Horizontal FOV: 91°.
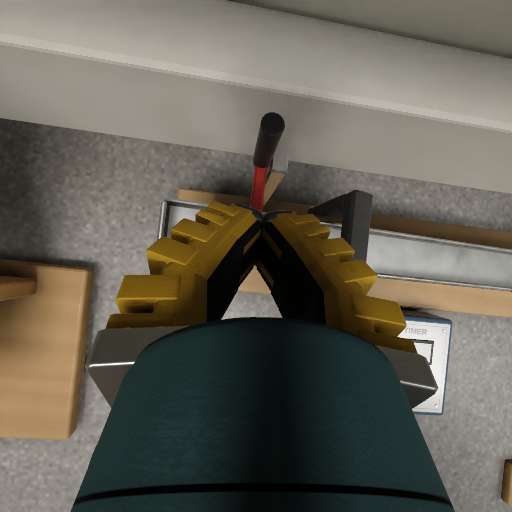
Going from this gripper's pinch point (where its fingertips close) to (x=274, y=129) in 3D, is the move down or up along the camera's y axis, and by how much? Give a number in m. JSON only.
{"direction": "up", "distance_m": 0.057}

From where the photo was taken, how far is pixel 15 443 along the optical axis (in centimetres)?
30.7

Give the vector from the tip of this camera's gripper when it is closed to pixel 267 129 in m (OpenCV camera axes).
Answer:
(0.004, -0.057, 0.002)

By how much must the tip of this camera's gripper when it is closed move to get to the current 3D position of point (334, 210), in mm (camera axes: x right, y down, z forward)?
(56, -29, 66)

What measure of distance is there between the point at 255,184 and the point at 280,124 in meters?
0.049

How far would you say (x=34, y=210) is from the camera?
0.308 m

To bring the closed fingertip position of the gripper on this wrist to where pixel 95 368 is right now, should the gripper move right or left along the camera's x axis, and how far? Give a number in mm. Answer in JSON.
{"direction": "left", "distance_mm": 34}

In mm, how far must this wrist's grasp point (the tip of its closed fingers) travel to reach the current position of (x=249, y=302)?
225

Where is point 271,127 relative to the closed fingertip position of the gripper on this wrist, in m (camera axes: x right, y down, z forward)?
(0.006, -0.058, 0.003)

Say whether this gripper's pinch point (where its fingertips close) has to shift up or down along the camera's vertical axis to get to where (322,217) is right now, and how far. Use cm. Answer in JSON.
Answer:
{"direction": "up", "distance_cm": 2.8}

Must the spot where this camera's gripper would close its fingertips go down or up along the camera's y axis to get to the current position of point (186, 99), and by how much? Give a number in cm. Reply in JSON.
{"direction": "up", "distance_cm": 10.6}

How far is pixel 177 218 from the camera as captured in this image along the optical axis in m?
0.193

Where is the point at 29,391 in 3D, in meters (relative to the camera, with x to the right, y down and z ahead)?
(-0.258, 0.154, 0.285)

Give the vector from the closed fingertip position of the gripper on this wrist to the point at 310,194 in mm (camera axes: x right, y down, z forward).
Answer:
(73, -80, 223)

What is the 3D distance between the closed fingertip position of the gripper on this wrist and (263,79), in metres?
0.110

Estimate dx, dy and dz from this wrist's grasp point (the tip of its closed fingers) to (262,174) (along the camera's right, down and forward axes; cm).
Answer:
(0.3, -5.0, 4.8)

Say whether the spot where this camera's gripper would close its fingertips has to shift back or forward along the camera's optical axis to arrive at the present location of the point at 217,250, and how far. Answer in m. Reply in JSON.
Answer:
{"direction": "back", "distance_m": 0.031}

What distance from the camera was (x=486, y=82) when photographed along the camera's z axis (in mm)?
168
